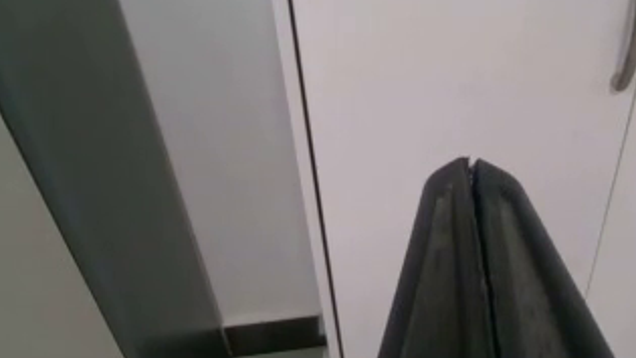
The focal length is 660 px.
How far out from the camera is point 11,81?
0.42 m

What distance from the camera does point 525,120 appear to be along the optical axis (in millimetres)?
443

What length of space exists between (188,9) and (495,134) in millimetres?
344

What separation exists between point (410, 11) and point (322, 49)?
0.190 ft

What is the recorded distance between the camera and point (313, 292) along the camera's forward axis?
2.951 feet

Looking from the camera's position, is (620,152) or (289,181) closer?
(620,152)

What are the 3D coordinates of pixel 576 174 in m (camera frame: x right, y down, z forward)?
(0.194, -0.003, 0.472)

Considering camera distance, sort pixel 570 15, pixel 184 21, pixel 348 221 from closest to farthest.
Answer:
1. pixel 570 15
2. pixel 348 221
3. pixel 184 21

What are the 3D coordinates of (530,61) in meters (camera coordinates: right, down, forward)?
(0.138, -0.076, 0.416)

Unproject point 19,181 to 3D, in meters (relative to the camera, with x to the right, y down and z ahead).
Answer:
(-0.191, 0.002, 0.461)

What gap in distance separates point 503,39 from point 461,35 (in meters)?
0.03

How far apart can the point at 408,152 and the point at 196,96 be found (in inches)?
12.77

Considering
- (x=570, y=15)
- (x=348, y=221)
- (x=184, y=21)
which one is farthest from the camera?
(x=184, y=21)

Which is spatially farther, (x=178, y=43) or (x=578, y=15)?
(x=178, y=43)

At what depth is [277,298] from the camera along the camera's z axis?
2.978ft

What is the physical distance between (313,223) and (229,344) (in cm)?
51.8

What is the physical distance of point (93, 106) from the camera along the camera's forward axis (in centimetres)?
55.9

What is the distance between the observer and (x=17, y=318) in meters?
0.54

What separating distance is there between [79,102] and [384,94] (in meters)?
0.24

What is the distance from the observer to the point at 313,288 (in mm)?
897

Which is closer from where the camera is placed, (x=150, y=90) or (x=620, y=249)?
(x=620, y=249)

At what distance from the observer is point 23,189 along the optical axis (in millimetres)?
464

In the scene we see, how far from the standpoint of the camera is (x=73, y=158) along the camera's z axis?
0.51 meters
